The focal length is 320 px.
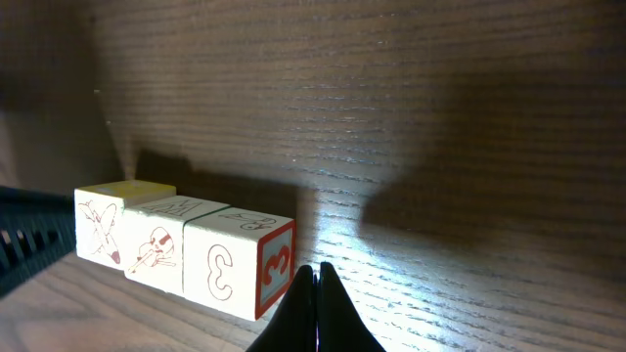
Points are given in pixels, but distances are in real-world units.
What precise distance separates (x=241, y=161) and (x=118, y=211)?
5.0 cm

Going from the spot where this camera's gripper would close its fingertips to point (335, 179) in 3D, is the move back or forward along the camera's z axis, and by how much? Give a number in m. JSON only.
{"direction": "forward", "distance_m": 0.023}

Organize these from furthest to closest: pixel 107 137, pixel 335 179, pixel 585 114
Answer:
pixel 107 137 → pixel 335 179 → pixel 585 114

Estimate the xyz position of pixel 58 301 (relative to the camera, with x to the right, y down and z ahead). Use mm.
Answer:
(-159, 80, 198)

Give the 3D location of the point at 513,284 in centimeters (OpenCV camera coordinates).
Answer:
(6.4, 3.5, 10.0)

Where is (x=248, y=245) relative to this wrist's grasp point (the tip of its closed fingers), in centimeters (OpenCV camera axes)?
(-1.9, -1.3, 0.5)

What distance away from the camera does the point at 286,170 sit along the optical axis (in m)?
0.12

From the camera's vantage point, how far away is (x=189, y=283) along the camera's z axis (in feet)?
0.36

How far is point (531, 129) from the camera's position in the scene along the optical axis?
93 mm

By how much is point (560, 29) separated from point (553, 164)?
0.04 m

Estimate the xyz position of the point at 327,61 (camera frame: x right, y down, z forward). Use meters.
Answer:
(0.006, -0.041, 0.114)

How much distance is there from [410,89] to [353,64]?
2.2cm

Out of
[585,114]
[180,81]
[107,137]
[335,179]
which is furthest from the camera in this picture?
[107,137]

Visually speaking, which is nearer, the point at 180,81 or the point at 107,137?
the point at 180,81

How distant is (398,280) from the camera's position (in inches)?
4.47

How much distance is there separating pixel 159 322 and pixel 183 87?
4.73 inches

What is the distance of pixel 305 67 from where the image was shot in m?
0.12

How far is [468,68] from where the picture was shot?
0.10 metres

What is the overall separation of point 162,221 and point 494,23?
0.408 feet

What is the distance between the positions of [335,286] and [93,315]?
181mm

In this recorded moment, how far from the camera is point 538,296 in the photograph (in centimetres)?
9.7

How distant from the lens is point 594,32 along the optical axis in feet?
0.28

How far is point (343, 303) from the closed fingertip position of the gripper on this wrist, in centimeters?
2.8

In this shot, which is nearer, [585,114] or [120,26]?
[585,114]

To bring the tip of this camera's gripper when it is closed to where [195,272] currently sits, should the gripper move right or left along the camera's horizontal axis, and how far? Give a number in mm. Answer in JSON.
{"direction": "left", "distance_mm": 39}

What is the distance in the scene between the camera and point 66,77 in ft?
0.56

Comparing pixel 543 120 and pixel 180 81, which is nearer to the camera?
pixel 543 120
